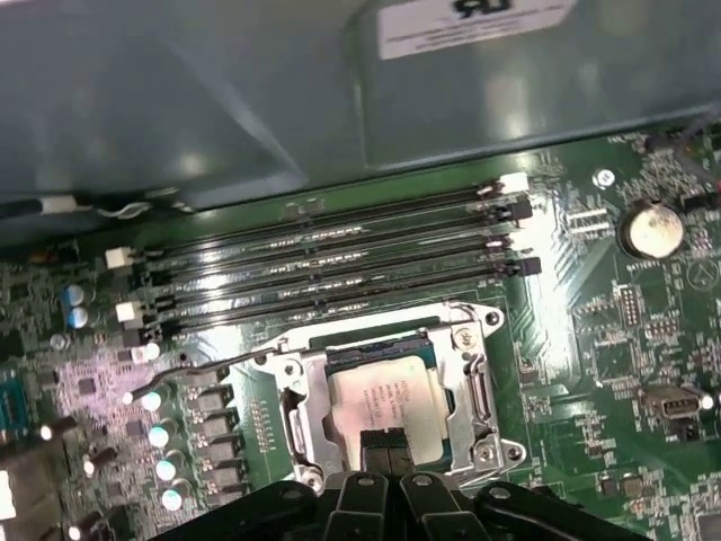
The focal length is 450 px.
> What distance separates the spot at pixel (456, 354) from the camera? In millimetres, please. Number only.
173
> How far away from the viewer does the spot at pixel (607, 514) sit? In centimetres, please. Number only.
18.0
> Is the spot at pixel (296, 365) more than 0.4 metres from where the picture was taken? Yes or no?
no
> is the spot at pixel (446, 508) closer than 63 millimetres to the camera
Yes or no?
no
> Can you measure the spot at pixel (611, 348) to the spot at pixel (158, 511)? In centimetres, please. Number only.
19.8
